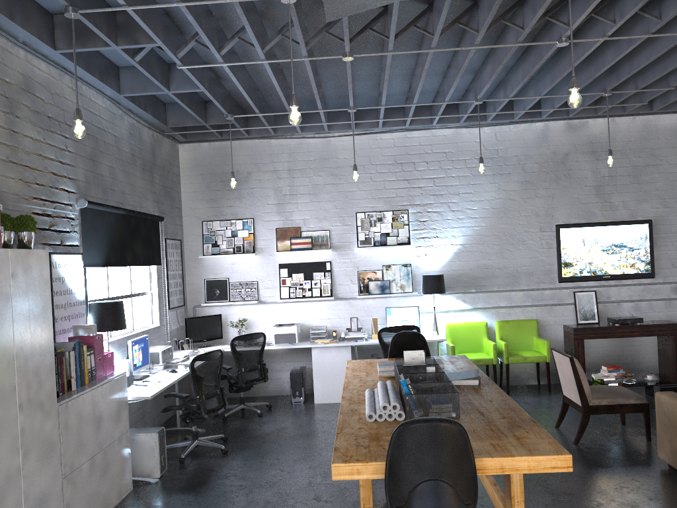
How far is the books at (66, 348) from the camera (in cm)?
441.4
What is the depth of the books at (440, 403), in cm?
353.1
